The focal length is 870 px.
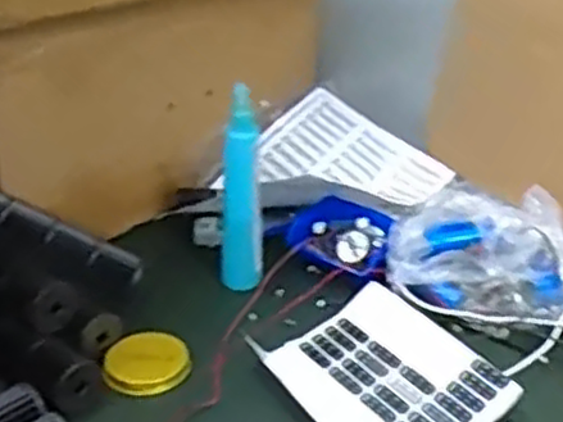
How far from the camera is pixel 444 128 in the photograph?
3.619 ft

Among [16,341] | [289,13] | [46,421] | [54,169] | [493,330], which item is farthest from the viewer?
[289,13]

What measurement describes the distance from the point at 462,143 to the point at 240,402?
501 millimetres

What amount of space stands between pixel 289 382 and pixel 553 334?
25.1cm

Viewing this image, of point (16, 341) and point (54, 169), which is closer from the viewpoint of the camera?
point (16, 341)

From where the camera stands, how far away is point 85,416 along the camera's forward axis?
2.423 feet

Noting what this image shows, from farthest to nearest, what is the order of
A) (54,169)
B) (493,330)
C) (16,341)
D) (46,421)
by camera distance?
(54,169)
(493,330)
(16,341)
(46,421)

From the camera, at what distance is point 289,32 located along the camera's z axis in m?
1.06

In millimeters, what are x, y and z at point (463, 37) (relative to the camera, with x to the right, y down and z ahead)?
(224, -214, 1063)

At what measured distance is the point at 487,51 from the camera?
3.444 ft

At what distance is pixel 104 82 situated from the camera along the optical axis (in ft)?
2.97

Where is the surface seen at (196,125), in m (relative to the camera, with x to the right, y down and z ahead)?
(-0.098, -0.100, 1.025)

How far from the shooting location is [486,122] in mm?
1061

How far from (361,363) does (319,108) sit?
17.13 inches

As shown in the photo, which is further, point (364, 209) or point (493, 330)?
point (364, 209)

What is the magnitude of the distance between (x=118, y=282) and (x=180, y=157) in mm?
224

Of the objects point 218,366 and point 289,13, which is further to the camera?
point 289,13

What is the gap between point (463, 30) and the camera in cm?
105.8

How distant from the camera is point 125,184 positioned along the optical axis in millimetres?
999

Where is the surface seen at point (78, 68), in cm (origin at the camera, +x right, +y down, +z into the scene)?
(-19.8, -14.0, 87.4)

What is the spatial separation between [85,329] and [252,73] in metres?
0.41

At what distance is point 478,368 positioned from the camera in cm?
74.5

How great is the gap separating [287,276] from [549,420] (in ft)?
1.07
